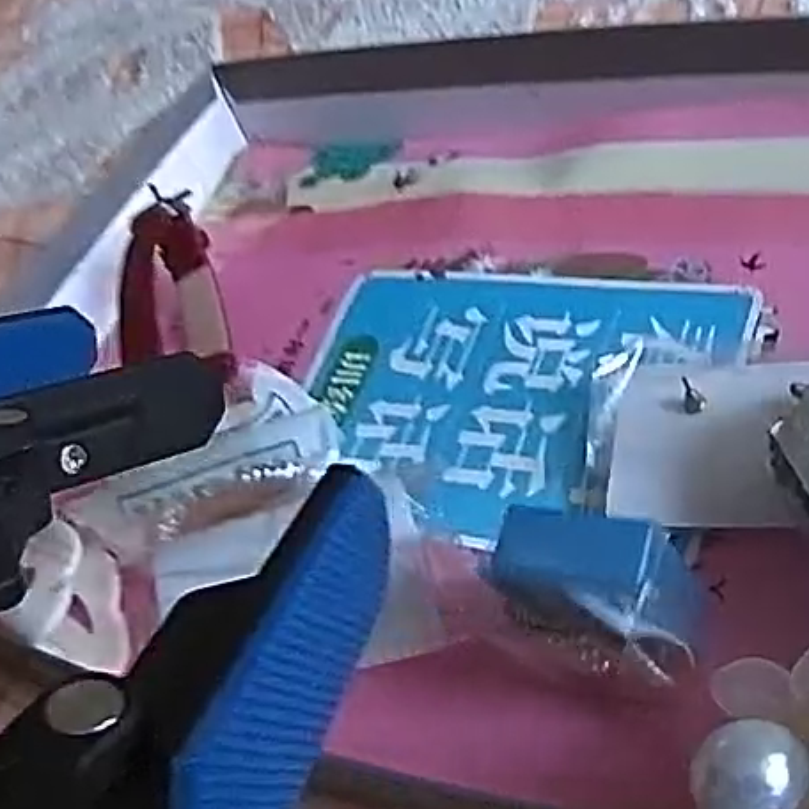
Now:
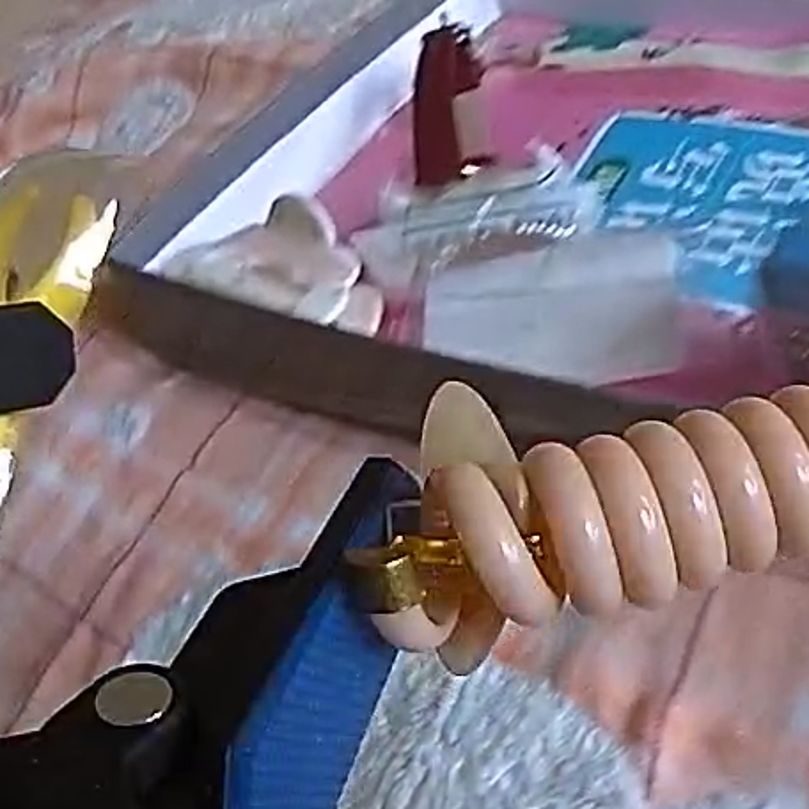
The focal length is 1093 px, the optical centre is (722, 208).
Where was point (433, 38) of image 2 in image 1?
[143, 223]
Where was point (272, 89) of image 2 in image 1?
[15, 271]
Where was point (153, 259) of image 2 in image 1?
out of view
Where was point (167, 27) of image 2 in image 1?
out of view
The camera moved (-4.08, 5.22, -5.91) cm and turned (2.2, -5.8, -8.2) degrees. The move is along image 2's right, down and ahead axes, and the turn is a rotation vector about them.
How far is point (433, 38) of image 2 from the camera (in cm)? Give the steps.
Match in image 1: (143, 223)
Lens distortion: too large to triangulate
Depth ≈ 36.4 cm
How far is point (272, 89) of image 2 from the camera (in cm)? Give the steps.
Match in image 1: (15, 271)
Lens distortion: too large to triangulate
Depth ≈ 44.0 cm
